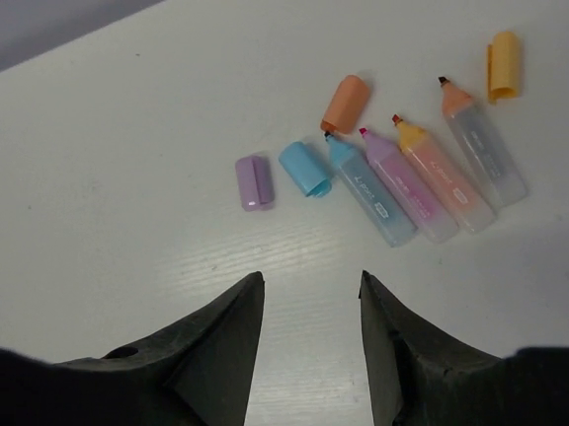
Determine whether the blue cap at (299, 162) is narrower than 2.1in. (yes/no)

Yes

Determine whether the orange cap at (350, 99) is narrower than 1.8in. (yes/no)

Yes

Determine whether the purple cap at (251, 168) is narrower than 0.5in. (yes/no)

No

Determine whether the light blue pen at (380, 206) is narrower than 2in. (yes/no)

Yes

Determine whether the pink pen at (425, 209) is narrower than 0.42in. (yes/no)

No

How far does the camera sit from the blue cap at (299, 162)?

~0.298m

